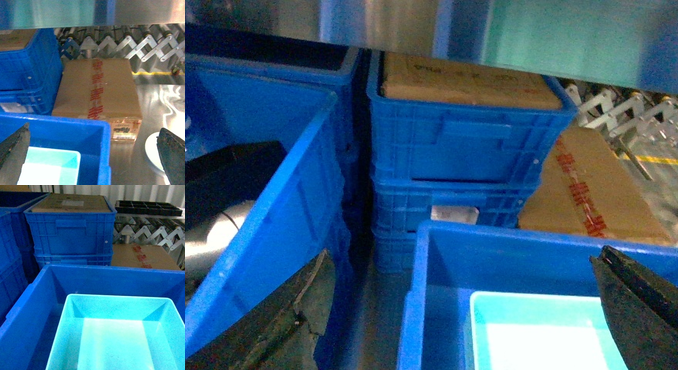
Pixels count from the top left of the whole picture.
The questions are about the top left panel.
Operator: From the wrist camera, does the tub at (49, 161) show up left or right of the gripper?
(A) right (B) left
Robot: B
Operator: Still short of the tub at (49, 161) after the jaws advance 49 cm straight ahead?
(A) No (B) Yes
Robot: A
